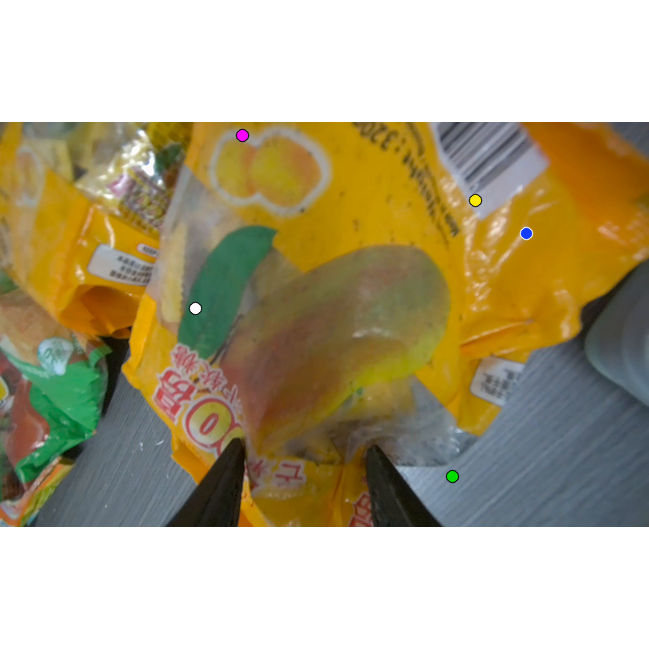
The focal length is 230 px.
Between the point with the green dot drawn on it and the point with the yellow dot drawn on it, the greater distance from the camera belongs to the point with the green dot drawn on it.
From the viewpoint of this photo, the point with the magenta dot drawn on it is 63mm away.
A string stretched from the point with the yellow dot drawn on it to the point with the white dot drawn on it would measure 91mm.
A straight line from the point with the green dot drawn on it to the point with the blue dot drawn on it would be 110mm long.
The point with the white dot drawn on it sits 79mm from the camera.
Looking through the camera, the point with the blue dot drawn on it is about 63mm away.
